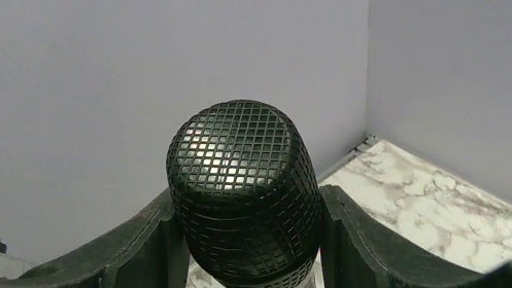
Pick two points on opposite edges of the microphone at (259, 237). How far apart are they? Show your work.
Physical size ≈ 3.8 cm
Edge pixels: (192, 256), (321, 221)
Apparent size = √((321 − 192)² + (256 − 221)²) = 134 px
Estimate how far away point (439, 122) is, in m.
0.759
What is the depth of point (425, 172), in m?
0.794
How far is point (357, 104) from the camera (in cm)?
86.5
